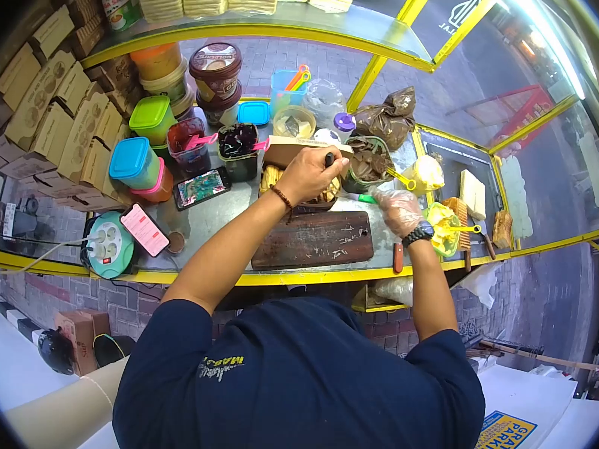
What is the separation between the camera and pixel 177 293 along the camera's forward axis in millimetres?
283

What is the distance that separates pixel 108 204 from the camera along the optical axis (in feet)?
1.408

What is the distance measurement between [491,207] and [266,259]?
41.48 inches

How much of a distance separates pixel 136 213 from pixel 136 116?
233 mm

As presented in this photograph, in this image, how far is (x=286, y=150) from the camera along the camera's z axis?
520 millimetres

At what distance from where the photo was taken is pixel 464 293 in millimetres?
1525

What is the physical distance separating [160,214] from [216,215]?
169 mm

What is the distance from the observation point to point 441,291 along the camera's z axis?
14.70 inches

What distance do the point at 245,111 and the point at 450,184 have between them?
822 mm

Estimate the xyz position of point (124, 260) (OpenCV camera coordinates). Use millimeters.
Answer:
(-459, 92, 468)

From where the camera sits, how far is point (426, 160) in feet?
2.115

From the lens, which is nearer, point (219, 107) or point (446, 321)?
point (446, 321)

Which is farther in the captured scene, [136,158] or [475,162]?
[475,162]

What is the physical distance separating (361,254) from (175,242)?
502 mm

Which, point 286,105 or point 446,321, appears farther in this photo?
point 286,105

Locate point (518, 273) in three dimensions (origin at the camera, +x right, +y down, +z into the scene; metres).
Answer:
(2.848, 0.624, 1.922)

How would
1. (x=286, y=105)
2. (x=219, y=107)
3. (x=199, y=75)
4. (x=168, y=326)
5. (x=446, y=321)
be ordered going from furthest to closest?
(x=286, y=105) > (x=219, y=107) > (x=199, y=75) > (x=446, y=321) > (x=168, y=326)

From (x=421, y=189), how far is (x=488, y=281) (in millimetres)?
789

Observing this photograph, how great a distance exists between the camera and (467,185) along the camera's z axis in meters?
0.773

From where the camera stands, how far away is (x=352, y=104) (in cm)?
68.8

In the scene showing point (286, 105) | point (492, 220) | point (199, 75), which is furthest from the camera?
point (492, 220)

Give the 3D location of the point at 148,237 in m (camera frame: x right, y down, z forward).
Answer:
(-0.374, 0.031, 0.481)

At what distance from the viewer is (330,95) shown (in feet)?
2.164
